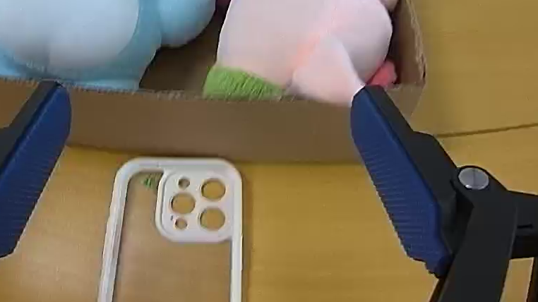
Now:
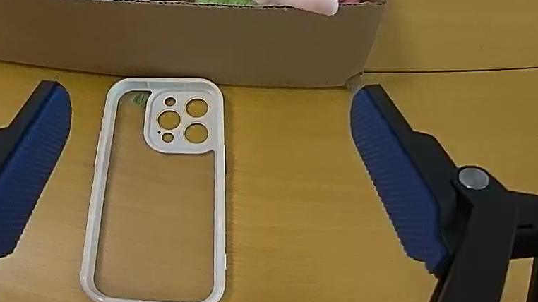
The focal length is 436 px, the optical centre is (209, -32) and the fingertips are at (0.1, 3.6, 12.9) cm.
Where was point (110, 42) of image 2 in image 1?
[114, 126]
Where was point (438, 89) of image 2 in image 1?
[482, 152]
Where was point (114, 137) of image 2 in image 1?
[124, 222]
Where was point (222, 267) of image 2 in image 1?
out of view
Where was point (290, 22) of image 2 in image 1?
[313, 111]
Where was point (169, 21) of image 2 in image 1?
[176, 112]
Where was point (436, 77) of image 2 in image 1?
[481, 138]
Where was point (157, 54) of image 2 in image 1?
[167, 137]
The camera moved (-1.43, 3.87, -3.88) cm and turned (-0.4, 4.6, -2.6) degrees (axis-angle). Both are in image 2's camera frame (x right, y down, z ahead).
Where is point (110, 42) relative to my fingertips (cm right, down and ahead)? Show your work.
Match in image 1: (114, 126)
Lens distortion: too large to triangulate
Depth by eye ≈ 26.8 cm
Right of the camera ≈ -6.3 cm
Down from the camera ≈ 4.7 cm
Offset = (right, down, depth) − fingertips = (-6.3, 4.7, 26.8) − (0.1, 3.6, 12.9) = (-6.4, 1.1, 13.9) cm
Would closing now pinch that exact spot? no
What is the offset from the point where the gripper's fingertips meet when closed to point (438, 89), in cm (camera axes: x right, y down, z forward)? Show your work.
Match in image 1: (482, 152)
Lens distortion: too large to triangulate
Depth by eye ≈ 27.9 cm
Right of the camera ≈ 16.8 cm
Down from the camera ≈ 8.9 cm
Offset = (right, down, depth) − fingertips = (16.8, 8.9, 27.9) − (0.1, 3.6, 12.9) = (16.7, 5.3, 15.0) cm
Would closing now pinch that exact spot? no
